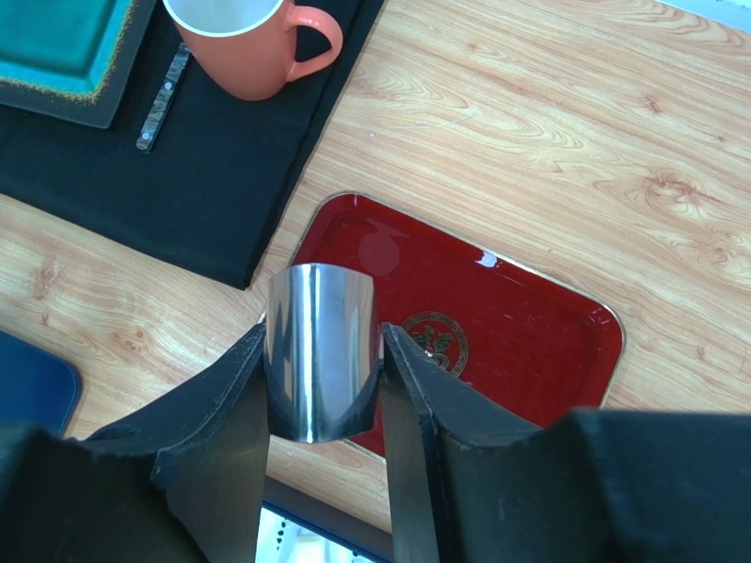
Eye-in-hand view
Query: Left or right: which way must the jaws travel to line up with the red tray at column 514, row 331?
Result: right
Query: How far forward until the jaws are level with the red tray at column 514, row 331? Give it in mm. Leave out the unit.
Result: 125
Query: Let me know the depth of the shiny metal utensil at column 322, row 327. Give it in mm. Leave out the unit.
Result: 119
